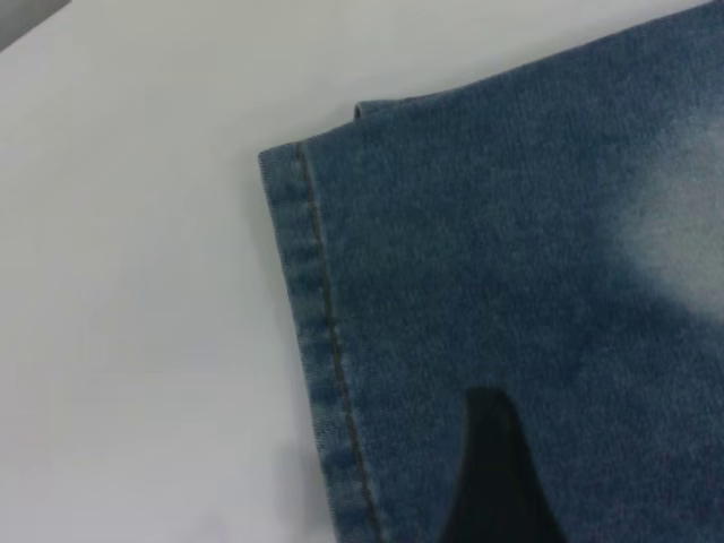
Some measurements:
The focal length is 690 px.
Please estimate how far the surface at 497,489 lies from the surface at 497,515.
0.6 centimeters
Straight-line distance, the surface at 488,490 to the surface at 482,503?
0.4 centimeters
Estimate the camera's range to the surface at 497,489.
9.2 centimeters
